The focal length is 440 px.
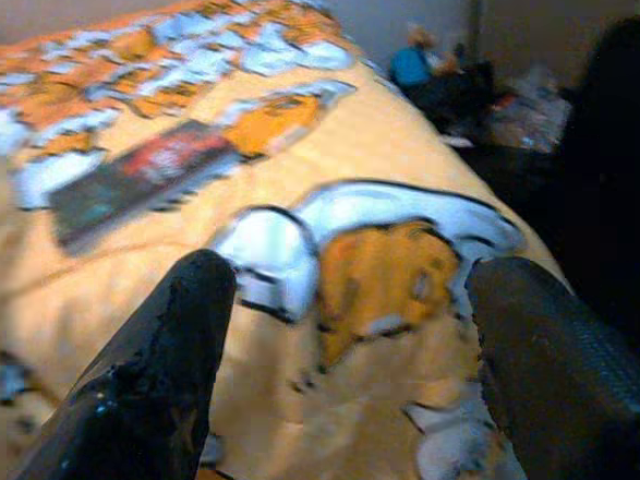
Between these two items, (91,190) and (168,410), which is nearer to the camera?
(168,410)

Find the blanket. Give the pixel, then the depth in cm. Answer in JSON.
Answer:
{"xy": [386, 275], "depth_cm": 37.5}

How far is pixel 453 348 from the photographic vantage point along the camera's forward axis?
42.3cm

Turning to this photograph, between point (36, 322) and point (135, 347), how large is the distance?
0.38 meters

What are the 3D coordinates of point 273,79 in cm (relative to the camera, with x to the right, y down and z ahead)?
(-6.5, -22.3, 61.1)

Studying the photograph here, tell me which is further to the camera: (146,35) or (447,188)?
(146,35)

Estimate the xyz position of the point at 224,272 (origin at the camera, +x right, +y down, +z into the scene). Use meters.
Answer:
(-0.022, 0.007, 0.100)

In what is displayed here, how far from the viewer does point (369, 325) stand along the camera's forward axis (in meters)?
0.39

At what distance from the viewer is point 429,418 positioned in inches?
18.31

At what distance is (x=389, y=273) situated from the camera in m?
0.38

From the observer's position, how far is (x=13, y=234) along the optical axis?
17.54 inches

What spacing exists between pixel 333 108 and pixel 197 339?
1.450ft

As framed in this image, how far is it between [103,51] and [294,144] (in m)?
0.79

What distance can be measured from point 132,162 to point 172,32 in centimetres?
64.4

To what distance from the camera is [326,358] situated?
39.9 cm

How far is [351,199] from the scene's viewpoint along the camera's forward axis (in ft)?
1.24

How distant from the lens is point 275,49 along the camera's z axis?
72.6cm

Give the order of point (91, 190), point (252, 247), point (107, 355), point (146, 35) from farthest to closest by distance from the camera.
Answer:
point (146, 35)
point (91, 190)
point (252, 247)
point (107, 355)
